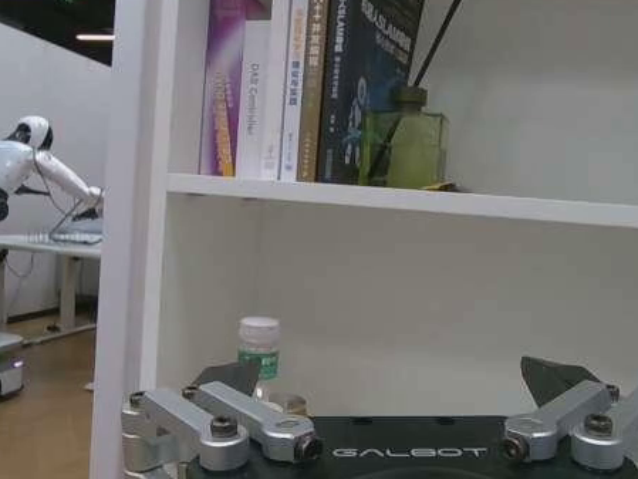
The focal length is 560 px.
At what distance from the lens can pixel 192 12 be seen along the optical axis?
58.2 cm

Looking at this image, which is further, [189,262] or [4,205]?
[4,205]

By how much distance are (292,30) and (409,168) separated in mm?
189

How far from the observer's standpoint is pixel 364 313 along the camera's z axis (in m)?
0.754

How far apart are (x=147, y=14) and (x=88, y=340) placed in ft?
11.145

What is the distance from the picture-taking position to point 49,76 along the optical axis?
4.360 m

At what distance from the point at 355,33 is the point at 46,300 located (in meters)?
4.373

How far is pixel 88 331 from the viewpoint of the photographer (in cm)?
405.6

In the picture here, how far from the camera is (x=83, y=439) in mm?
2415

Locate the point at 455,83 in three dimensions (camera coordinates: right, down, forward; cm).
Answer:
(17.5, -20.2, 70.7)

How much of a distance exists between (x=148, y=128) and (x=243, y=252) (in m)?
0.268

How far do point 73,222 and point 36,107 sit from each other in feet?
3.705

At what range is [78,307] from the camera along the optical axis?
4455 millimetres

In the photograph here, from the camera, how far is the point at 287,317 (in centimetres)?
78.6

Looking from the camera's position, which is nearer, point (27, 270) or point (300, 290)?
point (300, 290)

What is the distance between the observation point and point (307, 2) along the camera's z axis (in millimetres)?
571

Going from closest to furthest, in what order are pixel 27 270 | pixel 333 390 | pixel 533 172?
pixel 533 172, pixel 333 390, pixel 27 270

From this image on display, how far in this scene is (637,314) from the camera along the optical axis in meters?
0.653

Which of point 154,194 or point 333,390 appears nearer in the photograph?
point 154,194

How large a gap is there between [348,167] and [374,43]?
0.484 feet

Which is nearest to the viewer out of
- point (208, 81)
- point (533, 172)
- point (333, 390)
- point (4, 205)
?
point (208, 81)

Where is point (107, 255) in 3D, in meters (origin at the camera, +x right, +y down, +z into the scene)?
(-0.323, 0.024, 0.882)

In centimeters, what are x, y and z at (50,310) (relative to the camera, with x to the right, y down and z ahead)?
(-205.4, 54.5, 444.4)
